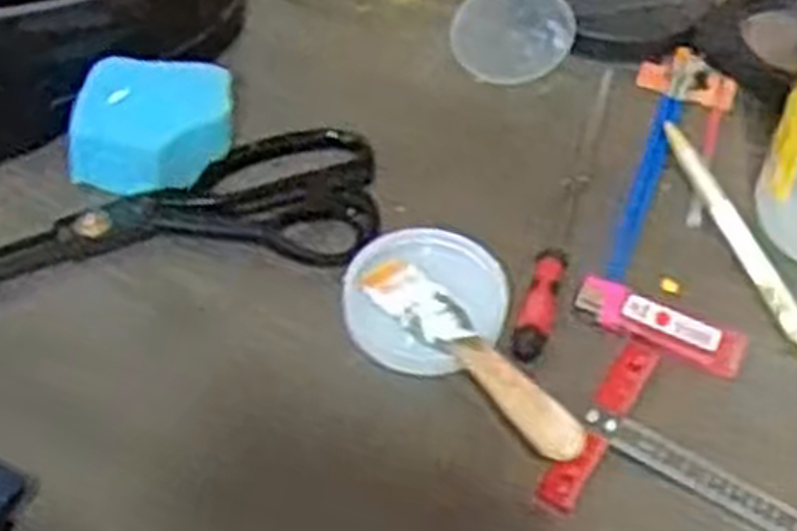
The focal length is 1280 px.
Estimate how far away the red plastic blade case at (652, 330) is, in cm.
56.4
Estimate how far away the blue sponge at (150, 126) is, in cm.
59.3
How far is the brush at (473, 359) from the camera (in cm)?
53.1
